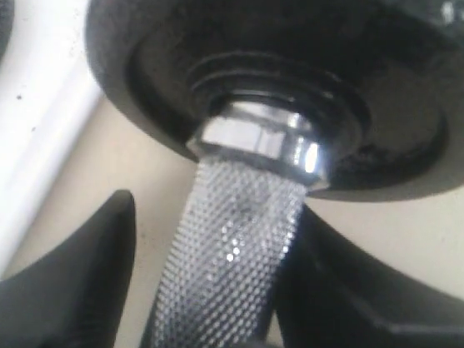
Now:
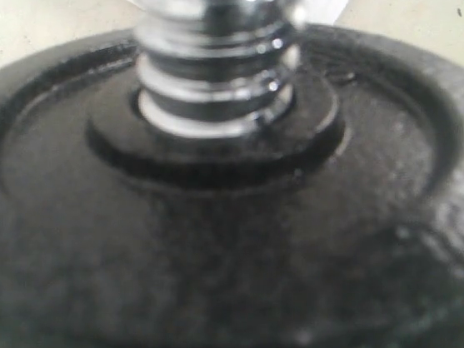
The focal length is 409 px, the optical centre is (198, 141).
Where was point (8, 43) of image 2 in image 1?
out of view
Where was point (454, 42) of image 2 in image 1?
out of view
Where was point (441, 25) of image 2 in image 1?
out of view
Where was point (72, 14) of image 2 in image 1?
out of view
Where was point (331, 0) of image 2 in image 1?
out of view
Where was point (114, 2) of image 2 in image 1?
out of view
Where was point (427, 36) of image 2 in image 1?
out of view
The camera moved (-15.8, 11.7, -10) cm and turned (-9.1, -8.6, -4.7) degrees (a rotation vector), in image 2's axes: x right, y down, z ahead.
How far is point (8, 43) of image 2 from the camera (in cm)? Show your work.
In image 1: out of view, so can't triangulate
Depth by eye ≈ 28.0 cm
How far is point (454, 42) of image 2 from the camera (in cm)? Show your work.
In image 1: out of view, so can't triangulate
Depth by eye ≈ 23.1 cm
